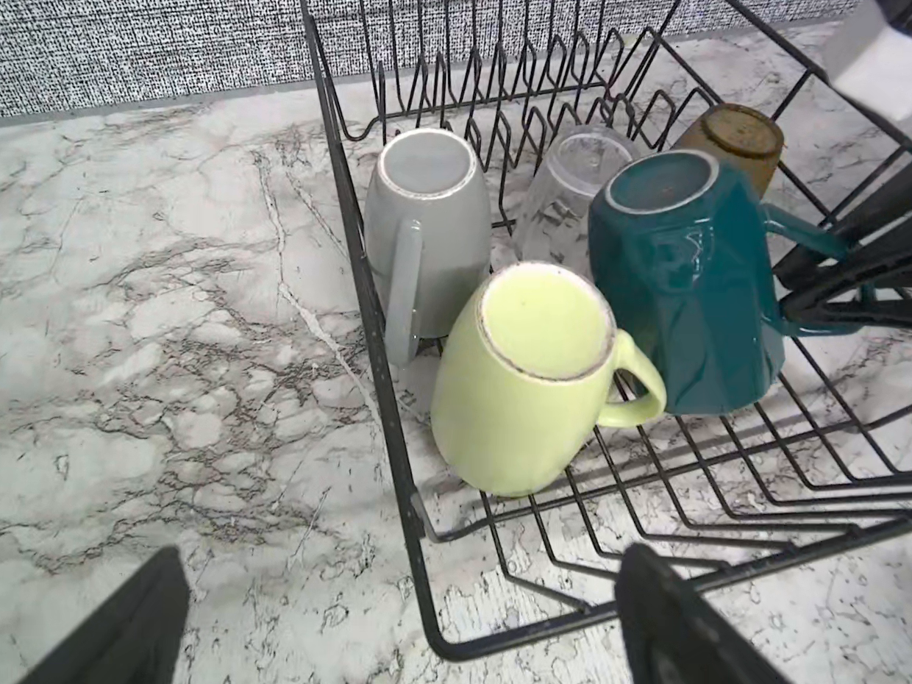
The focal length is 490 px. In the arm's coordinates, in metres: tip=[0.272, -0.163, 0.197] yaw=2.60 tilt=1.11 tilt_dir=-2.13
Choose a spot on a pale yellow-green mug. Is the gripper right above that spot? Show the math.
Pale yellow-green mug: pixel (539, 347)
Spot straight below the gripper: (381, 641)
Error right in the picture ≈ 0.062 m
Error up in the picture ≈ 0.087 m
Picture right, in the arm's axes = (cos(yaw), sin(yaw)) = (cos(2.60), sin(2.60)) = (-0.857, 0.516)
Picture up, in the arm's axes = (-sin(yaw), cos(yaw)) = (-0.516, -0.857)
Move = error right * picture right + error up * picture up = 0.062 * (-0.857, 0.516) + 0.087 * (-0.516, -0.857) = (-0.098, -0.043) m
Target = tip + move = (0.272, -0.163) + (-0.098, -0.043) = (0.174, -0.206) m
Length of the move = sqrt((-0.098)^2 + (-0.043)^2) = 0.107 m
Lined up (within 0.02 m)? 0.107 >= 0.02, so no
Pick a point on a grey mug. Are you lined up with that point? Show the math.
Grey mug: pixel (426, 197)
Spot straight below the gripper: (381, 641)
Error right in the picture ≈ 0.021 m
Error up in the picture ≈ 0.168 m
Picture right, in the arm's axes = (cos(yaw), sin(yaw)) = (cos(2.60), sin(2.60)) = (-0.857, 0.516)
Picture up, in the arm's axes = (-sin(yaw), cos(yaw)) = (-0.516, -0.857)
Move = error right * picture right + error up * picture up = 0.021 * (-0.857, 0.516) + 0.168 * (-0.516, -0.857) = (-0.105, -0.133) m
Target = tip + move = (0.272, -0.163) + (-0.105, -0.133) = (0.167, -0.296) m
Length of the move = sqrt((-0.105)^2 + (-0.133)^2) = 0.169 m
Lined up (within 0.02 m)? 0.169 >= 0.02, so no
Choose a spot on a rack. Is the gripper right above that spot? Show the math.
Rack: pixel (765, 507)
Spot straight below the gripper: (381, 641)
Error right in the picture ≈ 0.219 m
Error up in the picture ≈ 0.059 m
Picture right, in the arm's axes = (cos(yaw), sin(yaw)) = (cos(2.60), sin(2.60)) = (-0.857, 0.516)
Picture up, in the arm's axes = (-sin(yaw), cos(yaw)) = (-0.516, -0.857)
Move = error right * picture right + error up * picture up = 0.219 * (-0.857, 0.516) + 0.059 * (-0.516, -0.857) = (-0.218, 0.062) m
Target = tip + move = (0.272, -0.163) + (-0.218, 0.062) = (0.054, -0.101) m
Length of the move = sqrt((-0.218)^2 + 0.062^2) = 0.227 m
Lined up (within 0.02 m)? 0.227 >= 0.02, so no
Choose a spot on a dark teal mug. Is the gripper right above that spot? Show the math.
Dark teal mug: pixel (681, 224)
Spot straight below the gripper: (381, 641)
Error right in the picture ≈ 0.121 m
Error up in the picture ≈ 0.125 m
Picture right, in the arm's axes = (cos(yaw), sin(yaw)) = (cos(2.60), sin(2.60)) = (-0.857, 0.516)
Picture up, in the arm's axes = (-sin(yaw), cos(yaw)) = (-0.516, -0.857)
Move = error right * picture right + error up * picture up = 0.121 * (-0.857, 0.516) + 0.125 * (-0.516, -0.857) = (-0.168, -0.045) m
Target = tip + move = (0.272, -0.163) + (-0.168, -0.045) = (0.104, -0.208) m
Length of the move = sqrt((-0.168)^2 + (-0.045)^2) = 0.174 m
Lined up (within 0.02 m)? 0.174 >= 0.02, so no
